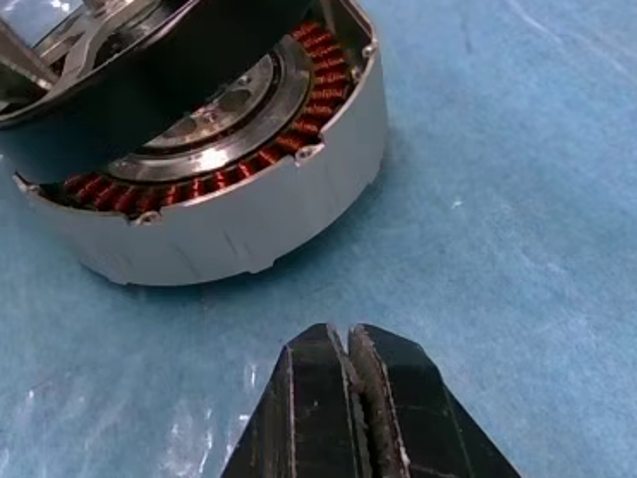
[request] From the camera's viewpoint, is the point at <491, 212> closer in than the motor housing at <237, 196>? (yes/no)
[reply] no
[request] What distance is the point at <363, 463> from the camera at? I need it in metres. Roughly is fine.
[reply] 0.07 metres
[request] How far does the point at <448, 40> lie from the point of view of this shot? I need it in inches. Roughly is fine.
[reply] 8 inches
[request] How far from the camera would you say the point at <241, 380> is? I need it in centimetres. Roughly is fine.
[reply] 14 centimetres
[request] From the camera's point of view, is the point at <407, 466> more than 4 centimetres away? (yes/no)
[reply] yes
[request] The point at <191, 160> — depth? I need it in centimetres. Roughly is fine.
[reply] 14 centimetres
